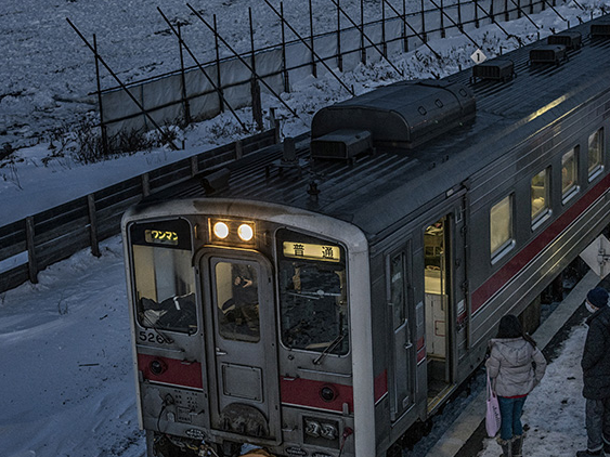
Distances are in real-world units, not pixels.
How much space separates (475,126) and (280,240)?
403cm

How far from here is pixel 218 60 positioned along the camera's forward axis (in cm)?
2682

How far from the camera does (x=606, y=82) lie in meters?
14.8

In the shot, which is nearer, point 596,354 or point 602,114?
point 596,354

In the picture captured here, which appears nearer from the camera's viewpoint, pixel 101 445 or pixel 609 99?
pixel 101 445

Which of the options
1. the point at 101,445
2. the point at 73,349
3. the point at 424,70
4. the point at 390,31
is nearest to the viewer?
the point at 101,445

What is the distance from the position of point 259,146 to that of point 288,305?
43.6 feet

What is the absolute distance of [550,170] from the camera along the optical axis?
41.9 feet

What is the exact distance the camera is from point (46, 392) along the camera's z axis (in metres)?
12.0

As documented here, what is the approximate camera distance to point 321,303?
841 cm

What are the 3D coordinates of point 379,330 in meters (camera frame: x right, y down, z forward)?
(0.64, 0.88, 8.53)

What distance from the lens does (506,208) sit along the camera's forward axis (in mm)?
11472

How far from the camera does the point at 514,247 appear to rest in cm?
1163

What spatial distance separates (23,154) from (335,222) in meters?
18.5

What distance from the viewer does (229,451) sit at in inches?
363

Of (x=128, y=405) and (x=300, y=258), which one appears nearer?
(x=300, y=258)

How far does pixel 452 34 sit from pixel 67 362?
3160cm

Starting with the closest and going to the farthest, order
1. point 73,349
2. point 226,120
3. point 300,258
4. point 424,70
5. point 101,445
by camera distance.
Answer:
point 300,258 → point 101,445 → point 73,349 → point 226,120 → point 424,70

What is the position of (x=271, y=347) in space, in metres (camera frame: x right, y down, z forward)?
(-0.28, 1.01, 8.57)

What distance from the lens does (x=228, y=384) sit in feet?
29.2

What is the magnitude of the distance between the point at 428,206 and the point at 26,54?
38909 mm

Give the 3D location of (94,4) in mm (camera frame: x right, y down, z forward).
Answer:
(-13228, -14109, 62261)

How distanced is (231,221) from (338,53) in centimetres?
2533
